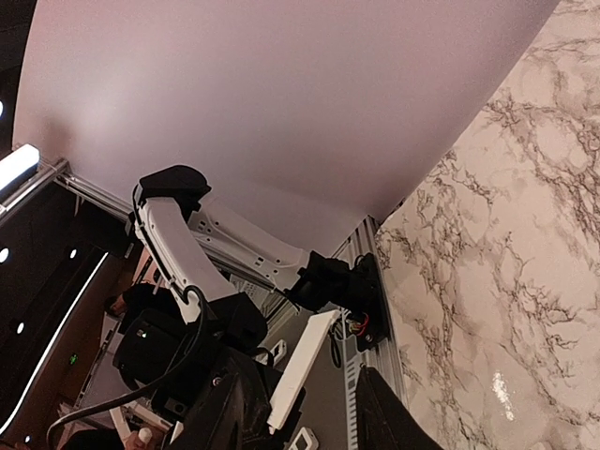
- Distance of pixel 55,386 relative to the remote control seen at 309,360? Answer in centimetres.
- approx. 475.4 centimeters
- I'm wondering how far pixel 68,92 is from pixel 97,295. Answer in centimetres.
- approx. 421.1 centimeters
- how far is it pixel 445,310 to pixel 211,89
Answer in centimetres.
- approx. 54.8 centimeters
- Determine whether pixel 55,386 is positioned farther from the camera than the remote control seen at 309,360.
- yes
- distance from camera to pixel 97,295? Answer in centimetres.
- approx. 389.6 centimeters
- distance from camera to pixel 445,310? Answer in centimetres.
- approx. 38.7 centimeters
- I'm wondering how far pixel 372,242 is from pixel 405,387. Answer in centimetres.
- approx. 32.4 centimeters
- For this image, determine the depth of pixel 68,92. Answer in centimetres.
- approx. 57.2 centimeters
